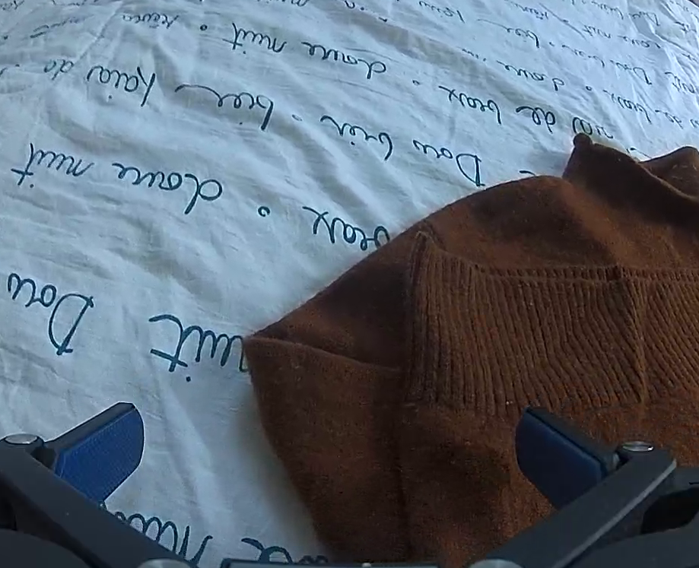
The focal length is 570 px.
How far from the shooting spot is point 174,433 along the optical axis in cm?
15.8

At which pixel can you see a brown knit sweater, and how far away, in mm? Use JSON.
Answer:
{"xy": [644, 315], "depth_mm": 212}

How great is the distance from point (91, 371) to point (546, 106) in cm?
28.4

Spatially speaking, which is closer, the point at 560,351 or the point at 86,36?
the point at 560,351

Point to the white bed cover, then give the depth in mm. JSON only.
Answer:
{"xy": [74, 147], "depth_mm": 220}

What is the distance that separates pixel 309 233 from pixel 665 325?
153 millimetres

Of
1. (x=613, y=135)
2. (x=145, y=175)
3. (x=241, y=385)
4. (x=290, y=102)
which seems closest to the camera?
(x=241, y=385)

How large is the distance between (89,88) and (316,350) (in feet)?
0.594

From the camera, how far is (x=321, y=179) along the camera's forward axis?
238mm

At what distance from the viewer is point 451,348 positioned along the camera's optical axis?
0.574 feet

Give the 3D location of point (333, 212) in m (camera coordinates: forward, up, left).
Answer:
(0.228, 0.029, 0.006)

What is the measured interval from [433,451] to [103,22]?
0.294m

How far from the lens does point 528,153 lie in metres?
0.288

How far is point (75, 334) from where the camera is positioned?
16.9 cm

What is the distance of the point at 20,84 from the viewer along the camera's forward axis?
23.7 cm

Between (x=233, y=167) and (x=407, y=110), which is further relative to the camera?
(x=407, y=110)

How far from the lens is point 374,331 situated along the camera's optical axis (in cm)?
18.3

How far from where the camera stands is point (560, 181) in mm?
247

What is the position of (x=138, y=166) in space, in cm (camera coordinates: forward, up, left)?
(22.1, 4.8, 8.7)
